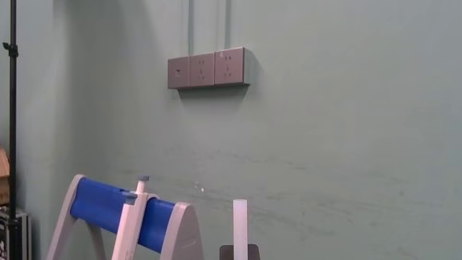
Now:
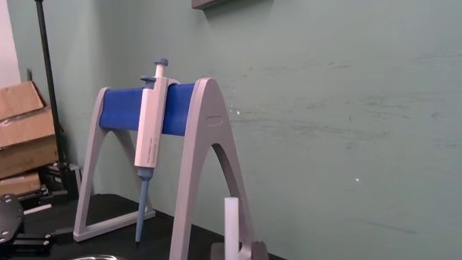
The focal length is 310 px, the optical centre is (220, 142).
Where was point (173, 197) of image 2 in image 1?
out of view
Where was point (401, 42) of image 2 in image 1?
[348, 158]
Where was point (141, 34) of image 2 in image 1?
[113, 97]
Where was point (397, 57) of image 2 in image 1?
[344, 170]
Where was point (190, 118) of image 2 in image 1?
[168, 241]
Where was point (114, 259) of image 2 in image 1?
out of view
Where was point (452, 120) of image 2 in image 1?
[386, 231]
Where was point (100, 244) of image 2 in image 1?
out of view
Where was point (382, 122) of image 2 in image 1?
[330, 222]
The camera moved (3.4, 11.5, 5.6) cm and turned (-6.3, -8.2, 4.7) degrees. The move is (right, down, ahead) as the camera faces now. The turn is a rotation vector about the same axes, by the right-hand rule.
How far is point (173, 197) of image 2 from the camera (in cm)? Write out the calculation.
In image 1: out of view, so can't triangulate
Depth ≈ 109.1 cm
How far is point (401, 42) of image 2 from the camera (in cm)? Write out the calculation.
In image 1: (348, 158)
Lens distortion: small
Without the rotation = (348, 158) rotated by (6.3, 8.2, -4.7) degrees = (403, 110)
Shift in y = 110 - 42 = 68 px
Pixels from centre = 110 - 142 = -32 px
Depth = (focal length · move down - pixels from centre · move ahead) / shift = (310 · 11.5 - (-32) · 5.6) / 68 = (3565 - (-179.2)) / 68 = 3744.2 / 68 = 55.1 cm
